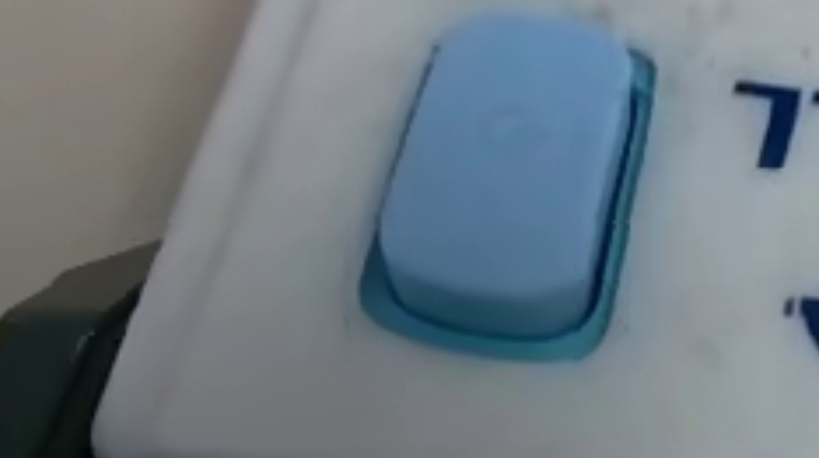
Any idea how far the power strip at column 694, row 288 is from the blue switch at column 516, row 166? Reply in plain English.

Straight line: 1.1 cm.

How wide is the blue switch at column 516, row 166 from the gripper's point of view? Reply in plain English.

Somewhere near 1.3 cm.

